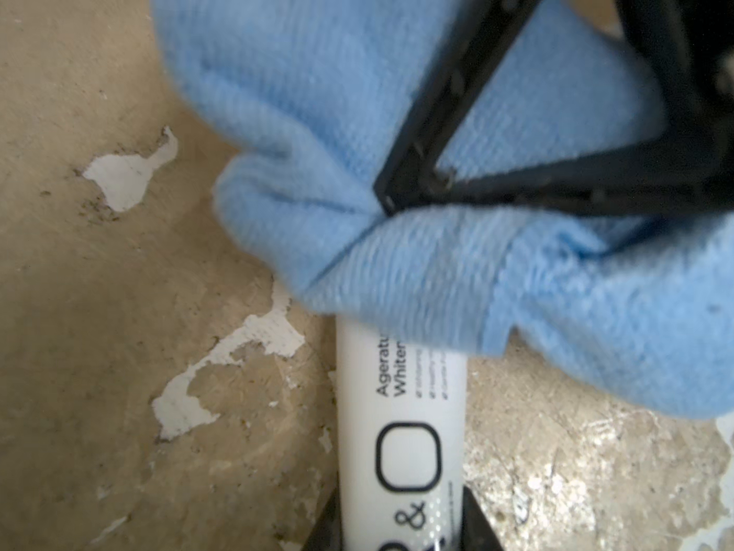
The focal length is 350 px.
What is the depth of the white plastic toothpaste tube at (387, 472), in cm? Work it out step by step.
True span ≈ 2.8 cm
Endpoints: (340, 472), (462, 472)
Span in pixels = 462 - 340 = 122 px
Distance = focal length · true span / span in pixels = 350 · 2.8 / 122 = 8.0 cm
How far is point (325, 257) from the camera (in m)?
0.077
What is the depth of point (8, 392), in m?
0.099
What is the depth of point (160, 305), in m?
0.107
